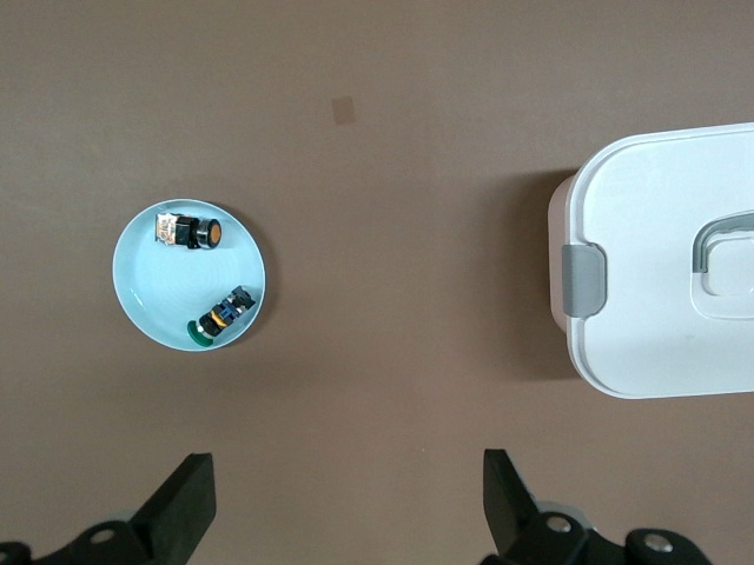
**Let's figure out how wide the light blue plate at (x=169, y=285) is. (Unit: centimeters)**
About 18.3 centimetres across.

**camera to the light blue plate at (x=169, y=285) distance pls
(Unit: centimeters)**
Roughly 56.4 centimetres from the viewpoint.

